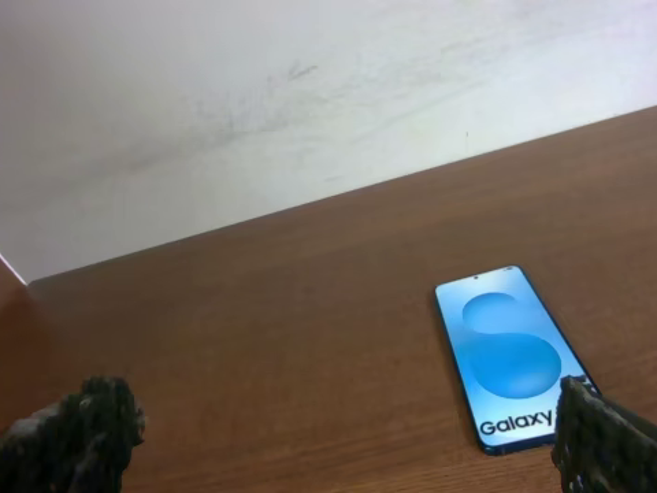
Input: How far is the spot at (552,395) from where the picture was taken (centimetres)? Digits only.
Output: 25.7
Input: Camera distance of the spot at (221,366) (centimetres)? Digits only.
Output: 39.5
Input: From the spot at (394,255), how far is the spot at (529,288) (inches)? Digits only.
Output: 5.8
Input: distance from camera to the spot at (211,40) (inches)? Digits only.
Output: 21.1
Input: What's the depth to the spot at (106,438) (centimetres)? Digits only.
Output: 8.7
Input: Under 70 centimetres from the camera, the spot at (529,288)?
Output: yep
